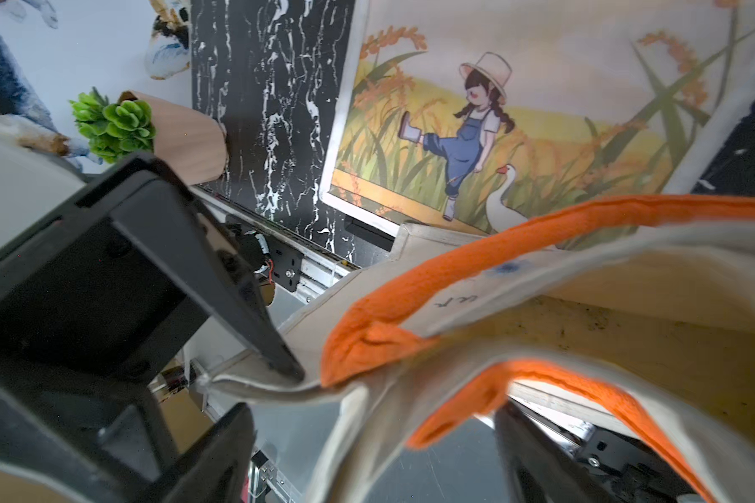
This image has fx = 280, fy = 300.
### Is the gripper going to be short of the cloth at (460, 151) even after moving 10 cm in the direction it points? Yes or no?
yes

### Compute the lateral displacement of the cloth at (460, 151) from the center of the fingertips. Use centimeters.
For the cloth at (460, 151): 8.3 cm right.

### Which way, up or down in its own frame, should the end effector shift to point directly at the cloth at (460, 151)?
Go up.

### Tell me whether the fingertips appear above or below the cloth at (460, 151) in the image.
In the image, the fingertips are below the cloth at (460, 151).

